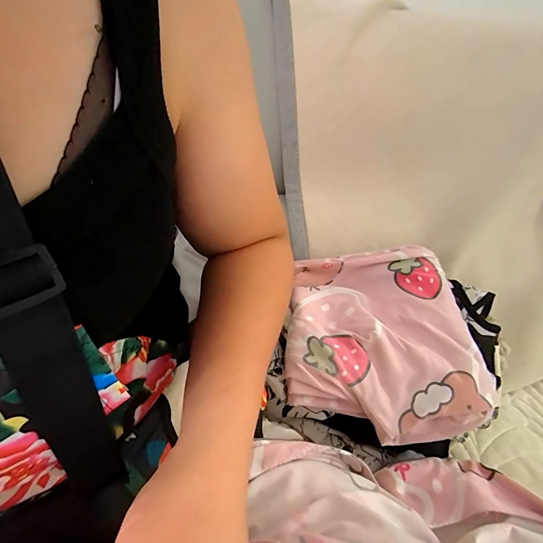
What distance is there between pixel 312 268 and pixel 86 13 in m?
0.325

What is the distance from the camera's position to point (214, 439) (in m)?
0.149

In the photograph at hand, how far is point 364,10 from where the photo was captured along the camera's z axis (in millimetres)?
599

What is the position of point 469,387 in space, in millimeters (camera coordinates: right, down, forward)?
(195, 114, 303)

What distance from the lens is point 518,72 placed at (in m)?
0.486

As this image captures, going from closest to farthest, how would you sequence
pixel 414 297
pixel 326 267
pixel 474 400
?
pixel 474 400 → pixel 414 297 → pixel 326 267

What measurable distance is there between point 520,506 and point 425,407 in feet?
0.328

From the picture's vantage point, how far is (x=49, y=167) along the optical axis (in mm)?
117

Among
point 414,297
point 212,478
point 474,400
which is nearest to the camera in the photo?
point 212,478

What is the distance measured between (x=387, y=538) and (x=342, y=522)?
2.8 centimetres

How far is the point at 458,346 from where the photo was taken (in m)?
0.326

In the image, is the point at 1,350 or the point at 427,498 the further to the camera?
the point at 427,498

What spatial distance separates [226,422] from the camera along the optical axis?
158 millimetres

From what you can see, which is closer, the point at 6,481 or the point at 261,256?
the point at 6,481

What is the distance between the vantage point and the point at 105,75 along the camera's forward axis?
4.78 inches

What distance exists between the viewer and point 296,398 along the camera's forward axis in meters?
0.315

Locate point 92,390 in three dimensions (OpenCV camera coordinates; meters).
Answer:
(-0.084, 0.056, 0.144)

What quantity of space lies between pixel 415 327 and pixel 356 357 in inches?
3.09

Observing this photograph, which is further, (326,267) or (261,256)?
(326,267)

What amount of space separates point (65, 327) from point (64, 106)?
3.39 inches

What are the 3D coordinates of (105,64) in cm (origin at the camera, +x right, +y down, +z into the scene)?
(-6.5, -8.1, 12.0)

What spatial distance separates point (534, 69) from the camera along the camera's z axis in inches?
17.79

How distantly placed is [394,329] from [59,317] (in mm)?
313
